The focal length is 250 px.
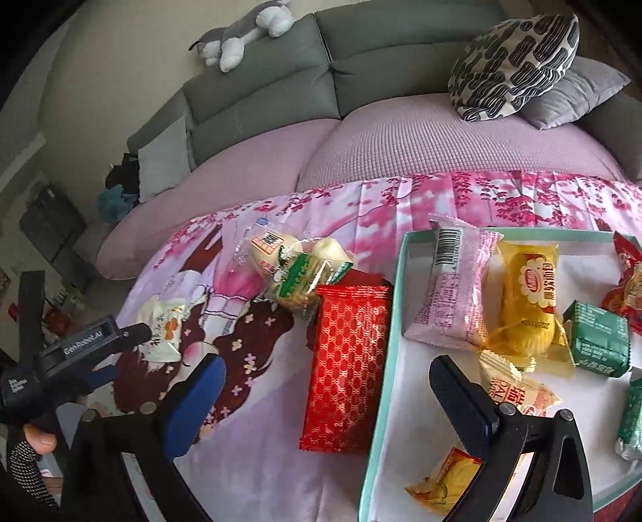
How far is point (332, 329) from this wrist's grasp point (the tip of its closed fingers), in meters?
0.04

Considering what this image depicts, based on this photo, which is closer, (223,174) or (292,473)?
(292,473)

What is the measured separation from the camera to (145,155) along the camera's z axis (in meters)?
0.98

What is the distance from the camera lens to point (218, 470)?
0.15m

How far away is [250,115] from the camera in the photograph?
81.7 cm

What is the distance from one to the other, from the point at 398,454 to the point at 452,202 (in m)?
0.26

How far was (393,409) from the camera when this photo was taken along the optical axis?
14.7cm

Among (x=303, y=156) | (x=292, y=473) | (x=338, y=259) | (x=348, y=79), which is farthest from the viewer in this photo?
(x=348, y=79)

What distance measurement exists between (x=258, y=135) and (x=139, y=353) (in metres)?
0.92

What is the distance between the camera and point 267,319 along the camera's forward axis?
240mm

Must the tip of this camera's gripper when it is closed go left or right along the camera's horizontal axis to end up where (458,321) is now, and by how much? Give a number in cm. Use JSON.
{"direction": "right", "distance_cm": 8.5}

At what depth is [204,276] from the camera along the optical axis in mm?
314

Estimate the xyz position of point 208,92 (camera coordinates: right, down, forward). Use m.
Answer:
(-0.563, -0.915, 0.821)

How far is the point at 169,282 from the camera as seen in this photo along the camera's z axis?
345mm

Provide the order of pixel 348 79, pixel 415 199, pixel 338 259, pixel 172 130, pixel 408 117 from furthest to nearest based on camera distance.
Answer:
pixel 172 130
pixel 348 79
pixel 408 117
pixel 415 199
pixel 338 259

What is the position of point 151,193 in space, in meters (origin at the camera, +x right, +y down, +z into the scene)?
(-0.915, -0.471, 0.995)

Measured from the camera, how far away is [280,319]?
0.770 feet

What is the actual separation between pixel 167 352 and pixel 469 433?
0.31 meters

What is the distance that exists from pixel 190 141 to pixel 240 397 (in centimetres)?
131.5

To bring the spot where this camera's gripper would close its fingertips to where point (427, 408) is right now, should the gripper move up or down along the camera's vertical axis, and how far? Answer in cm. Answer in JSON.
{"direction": "down", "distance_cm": 4.7}

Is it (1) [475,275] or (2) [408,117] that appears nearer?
(1) [475,275]

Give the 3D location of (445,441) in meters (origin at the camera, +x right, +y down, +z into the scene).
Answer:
(0.077, 0.102, 0.121)

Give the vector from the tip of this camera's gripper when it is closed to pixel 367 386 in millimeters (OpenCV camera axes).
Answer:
(26, 30, 19)

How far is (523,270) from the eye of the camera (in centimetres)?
12.6

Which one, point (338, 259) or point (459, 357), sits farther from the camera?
point (338, 259)

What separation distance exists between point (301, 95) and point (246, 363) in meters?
0.94

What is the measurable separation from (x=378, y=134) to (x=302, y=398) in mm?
474
